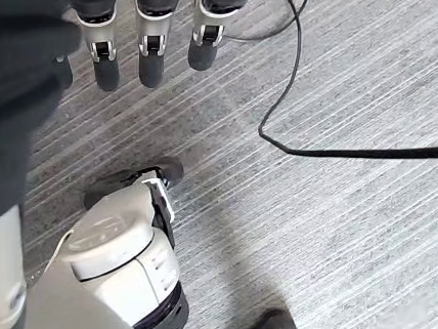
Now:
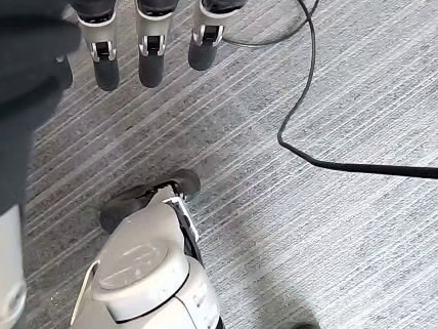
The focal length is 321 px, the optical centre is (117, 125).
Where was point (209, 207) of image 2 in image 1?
[191, 194]
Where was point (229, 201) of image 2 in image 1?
[211, 189]
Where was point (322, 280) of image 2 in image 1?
[295, 268]
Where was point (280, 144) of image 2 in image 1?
[262, 136]
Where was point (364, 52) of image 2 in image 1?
[347, 53]
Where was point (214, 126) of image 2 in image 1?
[200, 116]
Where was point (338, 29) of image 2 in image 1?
[323, 29]
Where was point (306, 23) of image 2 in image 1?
[294, 21]
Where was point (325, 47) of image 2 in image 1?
[310, 46]
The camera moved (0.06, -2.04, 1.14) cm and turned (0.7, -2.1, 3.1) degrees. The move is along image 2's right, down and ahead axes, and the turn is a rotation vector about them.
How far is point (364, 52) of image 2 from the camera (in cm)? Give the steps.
Same point in image 1: (347, 53)
Lens distortion: small
With the camera's turn undone = (347, 53) rotated by (-0.7, 2.1, -3.1) degrees = (360, 42)
Disparity in y = 42 - 52 = -10 px
Pixels from centre = 42 - 125 = -83 px
Depth = (focal length * move down - pixels from centre * move ahead) / disparity = (321 * (-2.04) - (-83) * 1.14) / (-10) = (-654.84 - (-94.62)) / (-10) = -560.22 / (-10) = 56.0 cm
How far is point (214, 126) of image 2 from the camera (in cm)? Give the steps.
Same point in image 1: (200, 116)
Lens distortion: small
With the camera's turn undone = (200, 116) rotated by (-0.7, 2.1, -3.1) degrees = (212, 115)
Disparity in y = 115 - 126 = -11 px
Pixels from centre = 115 - 125 = -10 px
Depth = (focal length * move down - pixels from centre * move ahead) / disparity = (321 * (-2.04) - (-10) * 1.14) / (-11) = (-654.84 - (-11.4)) / (-11) = -643.44 / (-11) = 58.5 cm
